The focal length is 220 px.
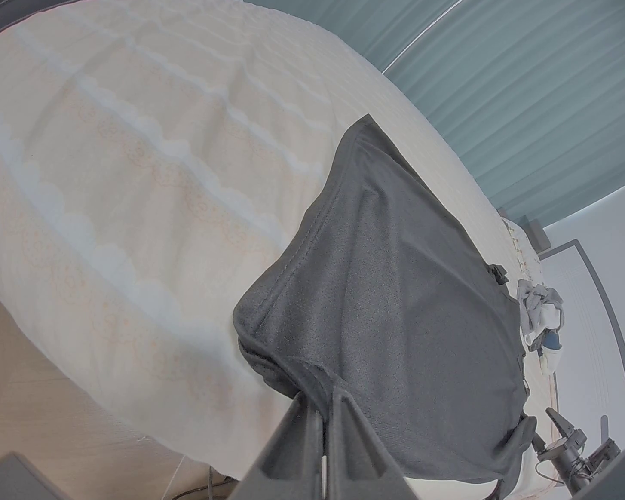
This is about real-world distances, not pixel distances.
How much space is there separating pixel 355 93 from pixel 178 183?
430 millimetres

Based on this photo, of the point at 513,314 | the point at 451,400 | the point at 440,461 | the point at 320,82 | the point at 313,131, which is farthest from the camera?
the point at 513,314

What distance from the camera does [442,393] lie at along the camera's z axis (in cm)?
15.5

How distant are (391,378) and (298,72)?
39.6cm

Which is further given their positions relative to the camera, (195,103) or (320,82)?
(320,82)

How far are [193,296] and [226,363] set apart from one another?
0.114ft

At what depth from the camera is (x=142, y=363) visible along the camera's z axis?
74mm

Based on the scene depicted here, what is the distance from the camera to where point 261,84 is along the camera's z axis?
0.22m

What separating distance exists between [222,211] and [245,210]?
15 millimetres

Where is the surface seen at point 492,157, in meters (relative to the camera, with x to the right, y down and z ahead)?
(1.219, -0.678, 1.220)

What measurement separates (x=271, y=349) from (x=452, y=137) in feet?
5.69

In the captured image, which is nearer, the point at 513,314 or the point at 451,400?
the point at 451,400

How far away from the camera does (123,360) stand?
71 millimetres

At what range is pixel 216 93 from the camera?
166mm

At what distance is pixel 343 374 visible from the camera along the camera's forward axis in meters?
0.12

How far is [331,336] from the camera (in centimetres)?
12.3

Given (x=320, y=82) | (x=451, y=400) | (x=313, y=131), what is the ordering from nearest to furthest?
(x=451, y=400) < (x=313, y=131) < (x=320, y=82)

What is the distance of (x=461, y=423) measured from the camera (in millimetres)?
150

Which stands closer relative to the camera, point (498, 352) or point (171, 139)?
point (171, 139)

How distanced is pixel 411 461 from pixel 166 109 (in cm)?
30.8

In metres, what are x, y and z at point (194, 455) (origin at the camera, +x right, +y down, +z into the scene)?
(-0.061, 0.099, 0.075)

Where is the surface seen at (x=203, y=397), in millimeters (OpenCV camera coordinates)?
(-49, 64, 81)

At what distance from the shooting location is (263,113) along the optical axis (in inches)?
7.56
